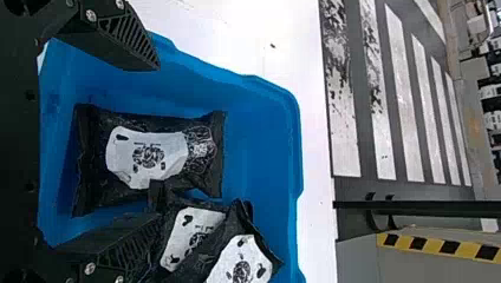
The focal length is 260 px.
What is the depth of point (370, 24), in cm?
277.1
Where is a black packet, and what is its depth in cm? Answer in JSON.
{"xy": [103, 191], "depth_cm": 20.3}
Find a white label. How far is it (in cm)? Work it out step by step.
Location: (197, 222)
Opposite edges: (162, 255), (208, 210)
Size in the image = √((208 - 162)² + (255 - 210)²) = 64 px
Physical size ≈ 5.3 cm
Depth = focal length × physical size / size in the image = 260 × 5.3 / 64 = 21.5 cm
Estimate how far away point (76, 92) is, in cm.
21.0
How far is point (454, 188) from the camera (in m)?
3.975
